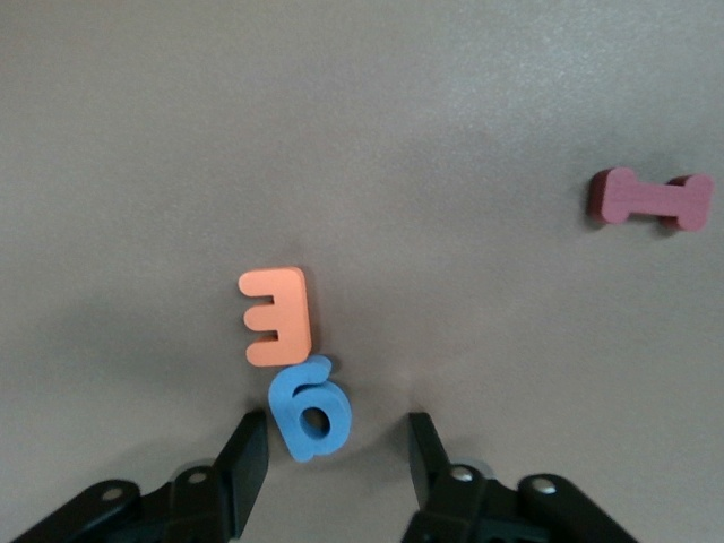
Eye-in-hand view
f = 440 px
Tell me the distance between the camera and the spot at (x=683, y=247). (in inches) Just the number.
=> 5.6
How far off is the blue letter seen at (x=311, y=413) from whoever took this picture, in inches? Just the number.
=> 6.0
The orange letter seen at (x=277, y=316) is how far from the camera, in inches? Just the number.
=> 5.6
